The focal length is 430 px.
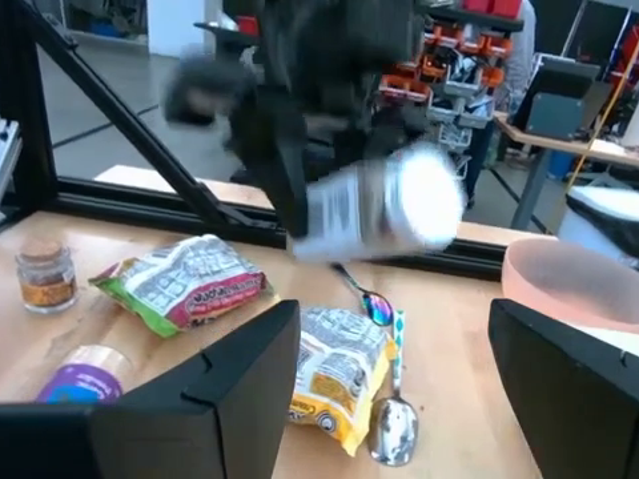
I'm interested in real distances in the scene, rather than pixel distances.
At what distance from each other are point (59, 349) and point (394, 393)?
0.274 meters

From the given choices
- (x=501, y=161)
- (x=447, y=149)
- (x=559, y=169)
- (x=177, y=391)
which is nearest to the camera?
(x=177, y=391)

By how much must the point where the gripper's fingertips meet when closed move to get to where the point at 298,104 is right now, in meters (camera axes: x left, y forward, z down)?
(0.031, 0.162, -0.103)

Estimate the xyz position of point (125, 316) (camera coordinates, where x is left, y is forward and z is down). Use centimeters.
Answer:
(17.4, 40.2, 6.9)

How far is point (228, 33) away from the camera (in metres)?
3.338

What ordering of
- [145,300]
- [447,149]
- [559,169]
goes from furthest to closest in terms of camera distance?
[559,169], [447,149], [145,300]

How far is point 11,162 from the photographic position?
502 mm

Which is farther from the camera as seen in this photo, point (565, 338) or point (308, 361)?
point (308, 361)

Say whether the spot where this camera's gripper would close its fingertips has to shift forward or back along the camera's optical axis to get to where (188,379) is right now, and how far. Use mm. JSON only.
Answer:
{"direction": "back", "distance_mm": 42}

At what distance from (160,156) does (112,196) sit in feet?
0.385

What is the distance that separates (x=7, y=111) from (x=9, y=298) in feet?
0.738

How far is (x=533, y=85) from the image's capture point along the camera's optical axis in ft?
6.196

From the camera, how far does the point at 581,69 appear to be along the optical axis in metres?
1.797

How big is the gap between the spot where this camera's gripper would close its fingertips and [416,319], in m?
0.359

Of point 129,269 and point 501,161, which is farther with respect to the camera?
point 501,161

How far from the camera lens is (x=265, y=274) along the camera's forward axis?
0.494 metres

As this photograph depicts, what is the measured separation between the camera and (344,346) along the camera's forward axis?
1.075 feet

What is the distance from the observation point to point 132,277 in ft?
1.315

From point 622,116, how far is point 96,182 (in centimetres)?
261.4

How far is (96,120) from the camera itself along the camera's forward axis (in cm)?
361.1

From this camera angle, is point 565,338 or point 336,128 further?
point 336,128

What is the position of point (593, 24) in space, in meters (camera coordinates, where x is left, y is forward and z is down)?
(-2.540, 3.792, -1.999)

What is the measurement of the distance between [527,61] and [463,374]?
2057 mm

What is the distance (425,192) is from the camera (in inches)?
8.20

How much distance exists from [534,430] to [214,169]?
3127 millimetres

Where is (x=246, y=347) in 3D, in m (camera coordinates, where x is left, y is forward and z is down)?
(0.013, 0.078, 0.019)

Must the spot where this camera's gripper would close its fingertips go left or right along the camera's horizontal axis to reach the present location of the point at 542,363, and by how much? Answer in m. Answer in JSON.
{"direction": "right", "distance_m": 0.023}
